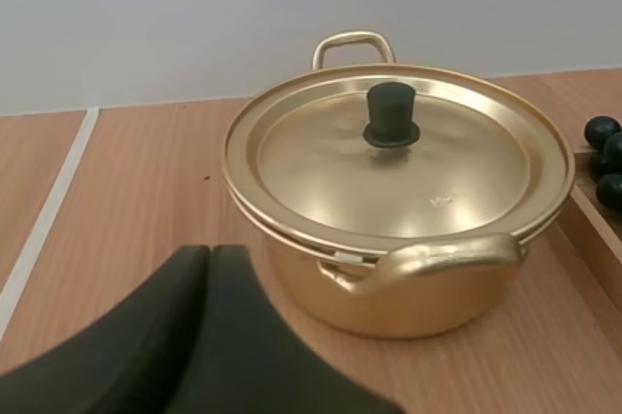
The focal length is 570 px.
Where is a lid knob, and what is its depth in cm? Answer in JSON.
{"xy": [391, 131], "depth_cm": 27.8}
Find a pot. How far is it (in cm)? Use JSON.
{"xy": [402, 184], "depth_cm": 25.8}
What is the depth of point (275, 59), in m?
0.485
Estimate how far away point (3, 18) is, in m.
0.455
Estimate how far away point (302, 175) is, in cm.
27.3
